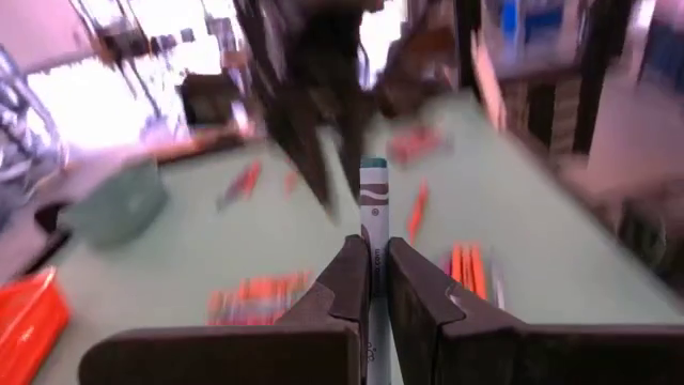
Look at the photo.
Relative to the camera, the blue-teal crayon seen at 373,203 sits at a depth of 0.12 meters.
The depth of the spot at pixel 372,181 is 0.12 meters.
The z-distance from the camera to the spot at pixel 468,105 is 0.63 meters.
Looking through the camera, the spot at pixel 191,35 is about 3.20 meters away.
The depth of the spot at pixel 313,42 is 0.22 meters.
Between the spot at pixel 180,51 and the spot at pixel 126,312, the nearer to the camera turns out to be the spot at pixel 126,312.
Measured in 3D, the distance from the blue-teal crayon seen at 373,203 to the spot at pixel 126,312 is 0.42 meters.
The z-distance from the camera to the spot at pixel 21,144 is 3.34 meters.
